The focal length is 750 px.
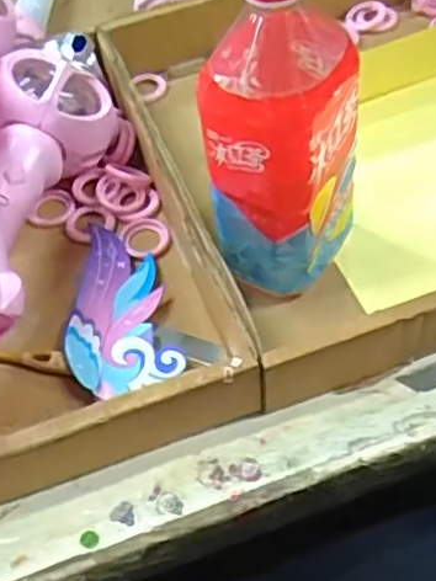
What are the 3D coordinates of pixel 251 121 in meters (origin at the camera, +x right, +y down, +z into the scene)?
(0.018, -0.090, 0.407)

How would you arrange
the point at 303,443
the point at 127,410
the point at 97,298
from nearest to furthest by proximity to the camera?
the point at 127,410, the point at 303,443, the point at 97,298

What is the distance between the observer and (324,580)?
1.703 ft

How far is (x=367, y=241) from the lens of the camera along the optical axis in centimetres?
54.7

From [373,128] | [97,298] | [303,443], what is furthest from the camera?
[373,128]

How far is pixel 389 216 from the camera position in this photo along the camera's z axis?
1.854 ft

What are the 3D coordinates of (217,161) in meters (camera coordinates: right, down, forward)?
(0.000, -0.075, 0.441)

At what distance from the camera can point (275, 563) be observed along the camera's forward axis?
53.3 centimetres

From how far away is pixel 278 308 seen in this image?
51.1 cm

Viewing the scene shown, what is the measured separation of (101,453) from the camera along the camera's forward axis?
445 millimetres

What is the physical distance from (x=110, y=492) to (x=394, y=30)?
1.684ft

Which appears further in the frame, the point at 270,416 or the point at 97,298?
the point at 97,298

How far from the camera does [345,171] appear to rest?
0.476m

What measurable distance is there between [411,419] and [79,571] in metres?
0.221

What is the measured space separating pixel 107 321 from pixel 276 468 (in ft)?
0.499

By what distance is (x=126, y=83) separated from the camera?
23.67 inches

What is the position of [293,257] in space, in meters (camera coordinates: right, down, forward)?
(0.048, -0.021, 0.481)

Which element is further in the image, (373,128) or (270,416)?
(373,128)

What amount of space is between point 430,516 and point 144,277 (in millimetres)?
276

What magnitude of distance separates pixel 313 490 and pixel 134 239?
23.0cm

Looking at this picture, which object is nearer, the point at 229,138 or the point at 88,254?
the point at 229,138

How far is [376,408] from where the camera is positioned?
0.472 metres

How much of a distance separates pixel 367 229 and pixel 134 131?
196 mm
